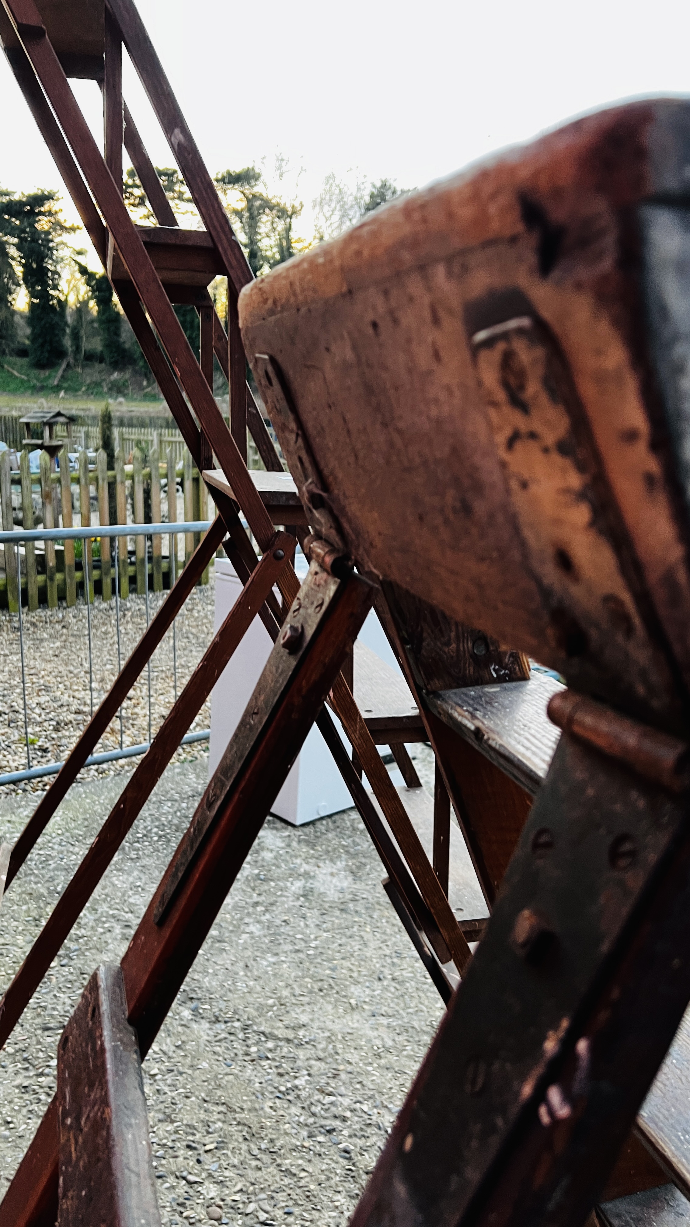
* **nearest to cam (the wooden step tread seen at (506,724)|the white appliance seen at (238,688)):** the wooden step tread
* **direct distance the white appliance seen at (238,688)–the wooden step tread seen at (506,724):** 2.10 metres
